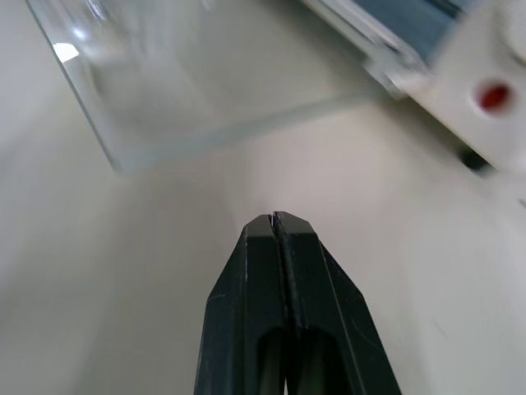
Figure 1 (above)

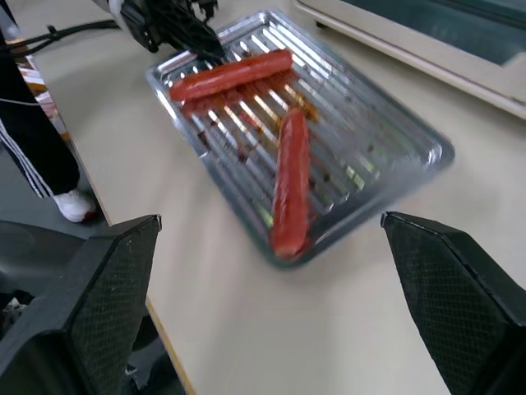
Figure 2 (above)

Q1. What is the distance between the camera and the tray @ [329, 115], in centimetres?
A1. about 26.7 cm

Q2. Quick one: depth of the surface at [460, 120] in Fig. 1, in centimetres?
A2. about 15.3 cm

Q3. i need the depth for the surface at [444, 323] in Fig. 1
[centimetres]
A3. about 11.6 cm

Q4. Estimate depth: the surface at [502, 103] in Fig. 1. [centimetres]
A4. about 13.6 cm

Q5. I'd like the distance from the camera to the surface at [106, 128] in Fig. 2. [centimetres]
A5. about 30.9 cm

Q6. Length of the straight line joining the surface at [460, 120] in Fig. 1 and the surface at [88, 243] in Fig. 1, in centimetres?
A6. about 16.9 cm

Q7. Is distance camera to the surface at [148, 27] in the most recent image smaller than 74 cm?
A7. yep

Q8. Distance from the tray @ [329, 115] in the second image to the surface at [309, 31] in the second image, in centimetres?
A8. about 14.0 cm

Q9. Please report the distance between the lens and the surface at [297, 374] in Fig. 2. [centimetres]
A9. about 16.5 cm

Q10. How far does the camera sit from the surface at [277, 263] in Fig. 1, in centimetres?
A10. about 6.9 cm

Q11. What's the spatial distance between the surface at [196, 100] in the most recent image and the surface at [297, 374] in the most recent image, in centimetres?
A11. about 23.3 cm

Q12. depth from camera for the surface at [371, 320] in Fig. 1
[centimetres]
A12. about 6.0 cm

